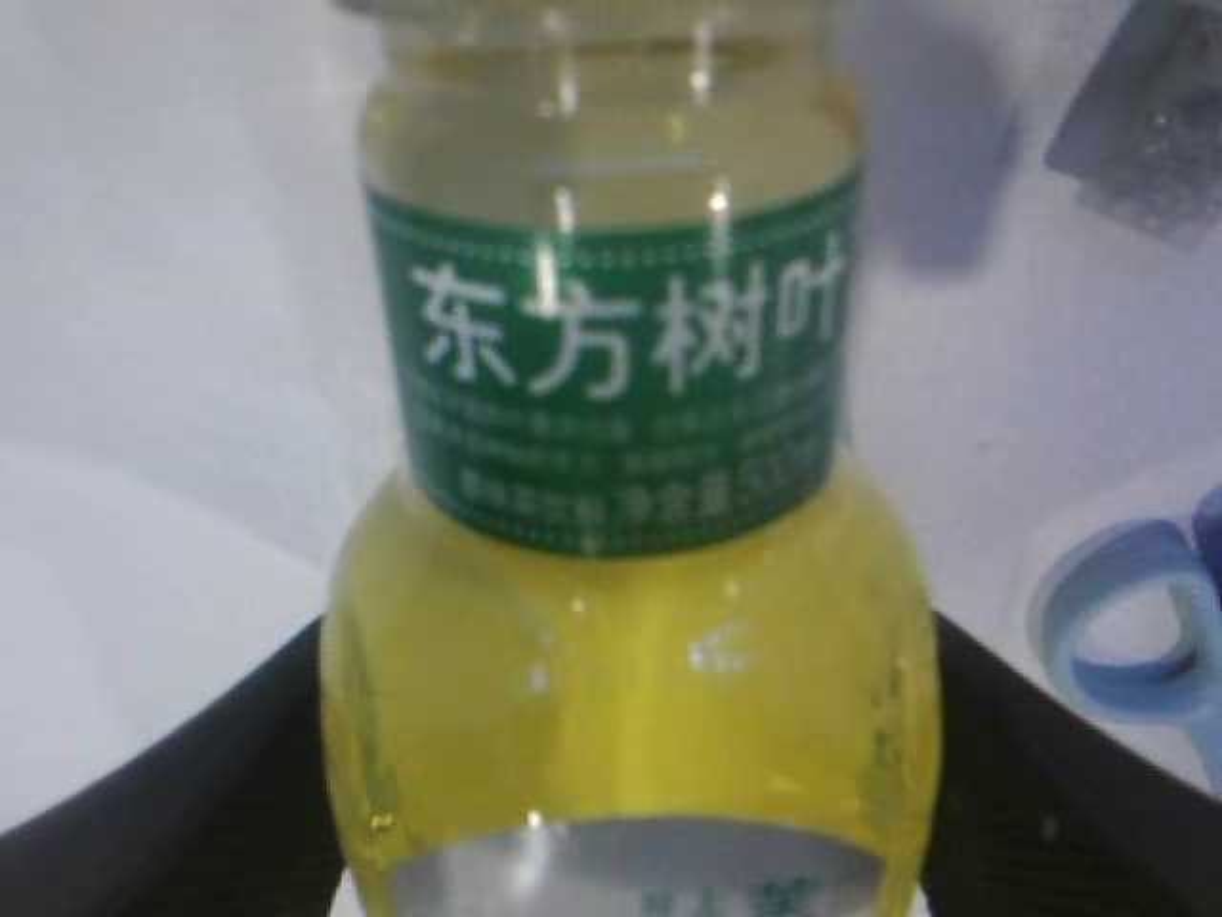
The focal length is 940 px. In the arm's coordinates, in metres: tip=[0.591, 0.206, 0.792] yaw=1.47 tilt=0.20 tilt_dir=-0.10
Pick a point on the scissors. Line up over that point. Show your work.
Scissors: pixel (1173, 688)
Going straight down, the gripper lands at: (627, 549)
Error right in the picture ≈ 0.089 m
Error up in the picture ≈ -0.026 m
Picture right, in the arm's axes = (cos(yaw), sin(yaw)) = (cos(1.47), sin(1.47)) = (0.101, 0.995)
Picture up, in the arm's axes = (-sin(yaw), cos(yaw)) = (-0.995, 0.101)
Move = error right * picture right + error up * picture up = 0.089 * (0.101, 0.995) + (-0.026) * (-0.995, 0.101) = (0.035, 0.086) m
Goal = tip + move = (0.591, 0.206) + (0.035, 0.086) = (0.626, 0.292) m
Distance to move = sqrt(0.035^2 + 0.086^2) = 0.093 m
Already lined up (within 0.02 m)? 0.093 >= 0.02, so no
